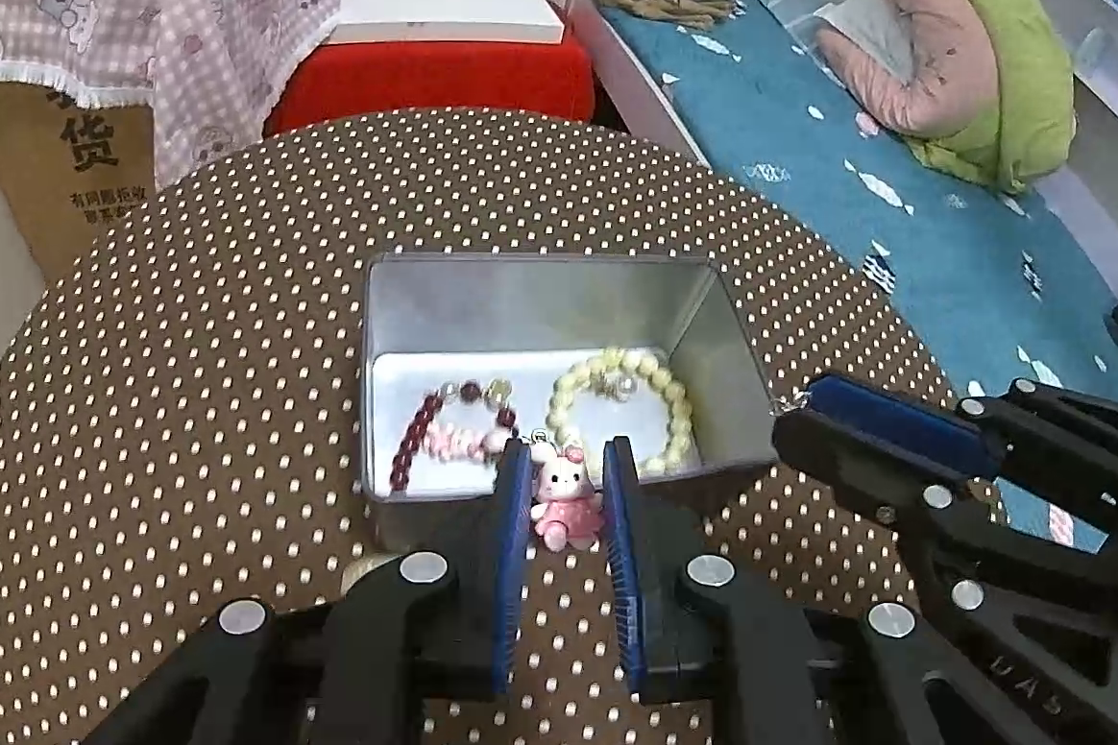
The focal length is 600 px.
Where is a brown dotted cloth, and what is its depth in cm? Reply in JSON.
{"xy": [160, 459], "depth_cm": 20.4}
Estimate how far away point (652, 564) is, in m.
0.08
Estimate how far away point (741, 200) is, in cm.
40.2
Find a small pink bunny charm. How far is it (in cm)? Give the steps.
Location: (566, 515)
Opposite edges: (560, 454), (569, 544)
Size in pixels = √((569 − 560)² + (544 − 454)²) = 90 px
Real size ≈ 2.0 cm
Distance from the camera = focal length × real size ÷ size in pixels = 600 × 2.0 ÷ 90 = 13.3 cm
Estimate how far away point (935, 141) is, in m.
1.18
